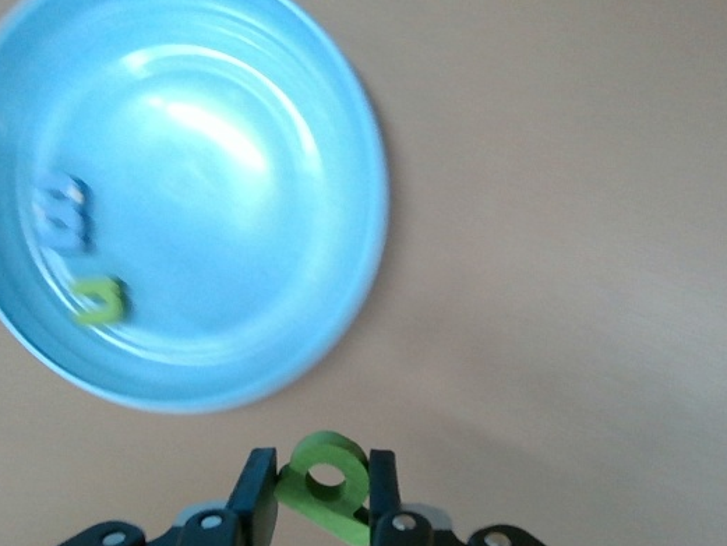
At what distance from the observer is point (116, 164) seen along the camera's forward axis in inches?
10.33

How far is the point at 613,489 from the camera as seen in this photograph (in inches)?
10.41

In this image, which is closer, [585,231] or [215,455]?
[585,231]

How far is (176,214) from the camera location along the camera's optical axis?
0.862 feet

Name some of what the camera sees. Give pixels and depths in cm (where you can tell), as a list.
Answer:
- blue plate [324,123]: 24.8 cm
- green letter [325,483]

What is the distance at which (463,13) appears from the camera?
0.815ft

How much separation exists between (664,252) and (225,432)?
23.2 cm

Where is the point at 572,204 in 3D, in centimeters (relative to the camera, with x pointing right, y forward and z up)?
(9.7, 25.3, 3.1)

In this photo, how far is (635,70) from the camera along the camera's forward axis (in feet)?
0.81

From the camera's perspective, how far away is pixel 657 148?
0.25 metres

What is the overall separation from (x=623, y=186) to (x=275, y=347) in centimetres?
17.8

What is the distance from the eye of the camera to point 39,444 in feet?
0.93

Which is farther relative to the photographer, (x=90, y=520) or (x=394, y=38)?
(x=90, y=520)

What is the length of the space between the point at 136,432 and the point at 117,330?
57 millimetres

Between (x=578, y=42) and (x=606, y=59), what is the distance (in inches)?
0.57

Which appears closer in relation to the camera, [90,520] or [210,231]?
[210,231]

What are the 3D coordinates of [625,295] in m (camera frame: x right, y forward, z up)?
(0.123, 0.255, -0.011)

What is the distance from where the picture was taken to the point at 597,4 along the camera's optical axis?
0.801 ft
